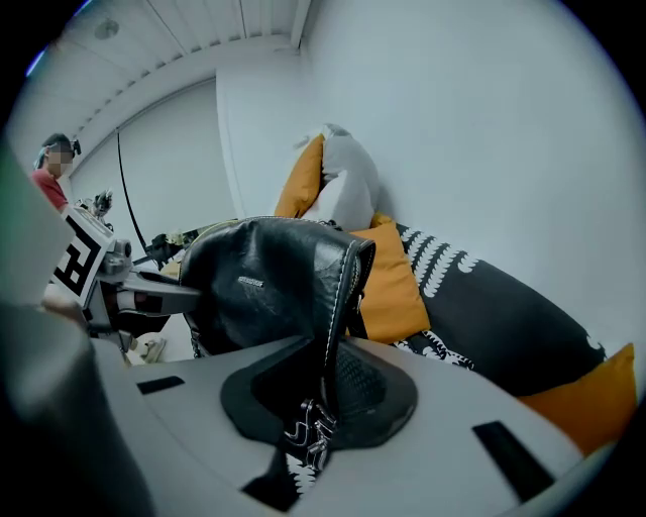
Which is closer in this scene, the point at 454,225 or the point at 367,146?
the point at 454,225

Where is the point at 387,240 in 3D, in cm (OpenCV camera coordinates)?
(19.8, -5.6, 45.3)

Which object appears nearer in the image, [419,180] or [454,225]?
[454,225]

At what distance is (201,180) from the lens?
54.66 inches

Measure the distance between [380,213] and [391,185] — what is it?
0.180 m

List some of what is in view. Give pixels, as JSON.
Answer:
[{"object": "backpack", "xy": [262, 284]}]

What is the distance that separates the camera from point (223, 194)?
1.533 meters

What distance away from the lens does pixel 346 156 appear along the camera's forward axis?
0.447 m

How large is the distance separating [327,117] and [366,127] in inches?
21.63

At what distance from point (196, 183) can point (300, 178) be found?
1798 millimetres

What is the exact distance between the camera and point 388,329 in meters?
0.393

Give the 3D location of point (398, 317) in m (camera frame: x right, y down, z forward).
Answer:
(0.215, 0.170, 0.399)

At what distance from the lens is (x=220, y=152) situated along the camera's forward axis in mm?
1336

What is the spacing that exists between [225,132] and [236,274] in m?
1.970

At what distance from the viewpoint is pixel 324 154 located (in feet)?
1.647

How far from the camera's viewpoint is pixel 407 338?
41.3 centimetres

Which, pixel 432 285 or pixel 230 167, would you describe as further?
pixel 230 167

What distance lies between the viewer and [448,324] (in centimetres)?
34.7
